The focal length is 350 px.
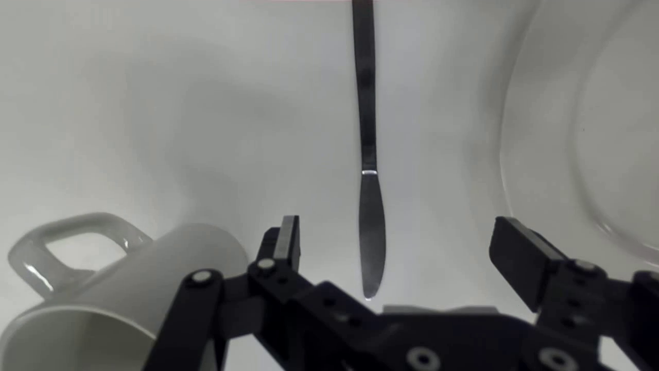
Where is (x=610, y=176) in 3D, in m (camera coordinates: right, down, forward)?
(0.159, -0.004, 0.196)

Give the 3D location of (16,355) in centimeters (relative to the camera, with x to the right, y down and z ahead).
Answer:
(-12.4, 6.9, 14.2)

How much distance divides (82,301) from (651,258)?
0.29 m

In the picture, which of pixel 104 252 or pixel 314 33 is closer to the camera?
pixel 314 33

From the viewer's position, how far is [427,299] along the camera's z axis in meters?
0.24

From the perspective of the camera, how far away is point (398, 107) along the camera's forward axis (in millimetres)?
204

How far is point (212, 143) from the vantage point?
0.22 m

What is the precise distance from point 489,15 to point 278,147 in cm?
13.7

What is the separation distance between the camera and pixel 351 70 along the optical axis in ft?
0.66

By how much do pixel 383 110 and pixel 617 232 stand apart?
0.501 feet

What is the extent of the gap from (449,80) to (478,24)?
0.03 metres

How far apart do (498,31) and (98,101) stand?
0.777ft

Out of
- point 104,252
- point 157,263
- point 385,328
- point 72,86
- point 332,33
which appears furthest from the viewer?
point 104,252

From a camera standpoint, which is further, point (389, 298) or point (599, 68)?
point (389, 298)

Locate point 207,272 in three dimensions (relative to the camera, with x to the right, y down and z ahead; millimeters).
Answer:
(-36, 27, 109)

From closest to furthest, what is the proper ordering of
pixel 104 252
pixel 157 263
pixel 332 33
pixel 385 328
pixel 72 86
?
pixel 385 328 → pixel 157 263 → pixel 332 33 → pixel 72 86 → pixel 104 252

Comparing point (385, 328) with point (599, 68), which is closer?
point (385, 328)

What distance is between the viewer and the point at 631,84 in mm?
182

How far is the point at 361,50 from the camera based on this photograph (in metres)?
0.20

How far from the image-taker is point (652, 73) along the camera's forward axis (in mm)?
180

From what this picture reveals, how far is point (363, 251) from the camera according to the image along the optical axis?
232 mm

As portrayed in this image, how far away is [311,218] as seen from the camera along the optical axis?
0.751 ft

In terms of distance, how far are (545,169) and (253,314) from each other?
0.17m
